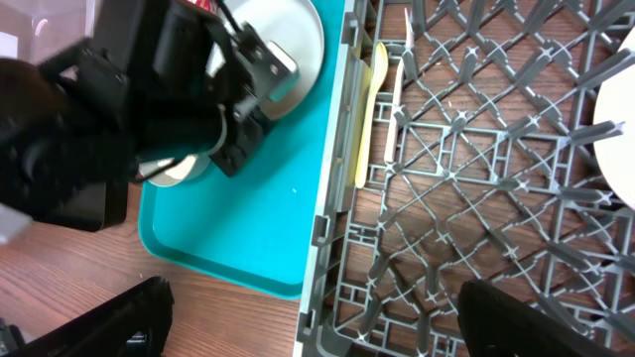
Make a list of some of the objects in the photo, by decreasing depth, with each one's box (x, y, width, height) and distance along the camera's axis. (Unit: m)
1. teal tray: [139, 0, 205, 298], 0.438 m
2. yellow plastic spoon: [355, 43, 34, 145], 0.347 m
3. gray dish rack: [295, 0, 340, 356], 0.323 m
4. white plate: [593, 31, 42, 178], 0.272 m

